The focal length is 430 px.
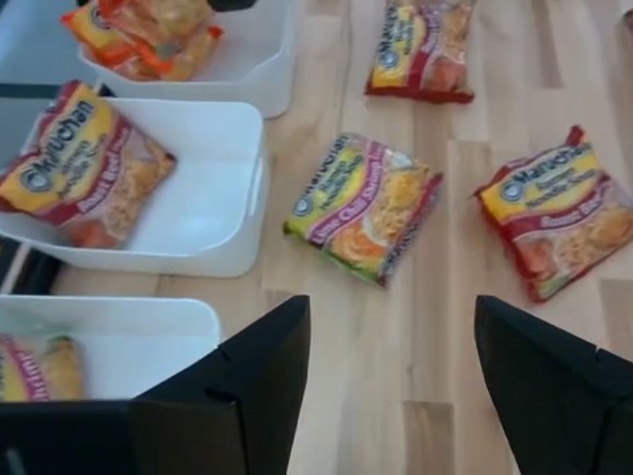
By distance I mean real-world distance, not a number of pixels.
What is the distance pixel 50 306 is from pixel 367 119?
334 millimetres

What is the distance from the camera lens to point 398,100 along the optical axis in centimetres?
46.9

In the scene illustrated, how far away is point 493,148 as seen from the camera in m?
0.43

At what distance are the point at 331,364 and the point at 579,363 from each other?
0.30m

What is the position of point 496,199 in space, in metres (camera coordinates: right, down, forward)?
(0.159, -0.033, 0.365)

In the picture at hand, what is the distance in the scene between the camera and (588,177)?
1.158 ft

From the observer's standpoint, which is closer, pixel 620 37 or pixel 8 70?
pixel 620 37

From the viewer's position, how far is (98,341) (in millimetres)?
373

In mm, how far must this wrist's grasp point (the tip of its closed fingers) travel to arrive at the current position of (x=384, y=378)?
252

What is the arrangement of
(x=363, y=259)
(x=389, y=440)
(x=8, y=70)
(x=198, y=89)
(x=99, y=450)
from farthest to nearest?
1. (x=8, y=70)
2. (x=198, y=89)
3. (x=363, y=259)
4. (x=389, y=440)
5. (x=99, y=450)

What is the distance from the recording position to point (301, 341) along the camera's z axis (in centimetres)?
9.4

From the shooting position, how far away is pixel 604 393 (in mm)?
57

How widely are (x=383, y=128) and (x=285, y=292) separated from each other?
20.4cm

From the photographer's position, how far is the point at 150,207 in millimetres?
429

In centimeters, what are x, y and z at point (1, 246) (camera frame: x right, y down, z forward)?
(-98.4, 2.7, 142.2)

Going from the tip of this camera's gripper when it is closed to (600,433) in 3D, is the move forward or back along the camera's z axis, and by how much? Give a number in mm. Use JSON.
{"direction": "back", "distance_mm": 51}

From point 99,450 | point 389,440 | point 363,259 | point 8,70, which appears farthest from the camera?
point 8,70

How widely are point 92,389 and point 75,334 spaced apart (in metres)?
0.05

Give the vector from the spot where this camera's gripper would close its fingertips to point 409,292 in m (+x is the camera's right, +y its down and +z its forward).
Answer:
(0.062, 0.028, 0.262)

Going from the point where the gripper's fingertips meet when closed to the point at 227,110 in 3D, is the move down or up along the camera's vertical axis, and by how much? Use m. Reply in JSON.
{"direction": "up", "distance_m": 0.132}

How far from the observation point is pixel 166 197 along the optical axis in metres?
0.43

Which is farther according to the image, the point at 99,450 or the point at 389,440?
the point at 389,440

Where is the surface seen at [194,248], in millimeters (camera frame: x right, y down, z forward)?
(-111, 10, 406)

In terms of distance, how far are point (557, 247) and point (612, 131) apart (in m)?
0.17

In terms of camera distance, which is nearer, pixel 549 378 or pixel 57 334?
pixel 549 378

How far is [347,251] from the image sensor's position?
363mm

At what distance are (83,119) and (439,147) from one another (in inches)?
12.85
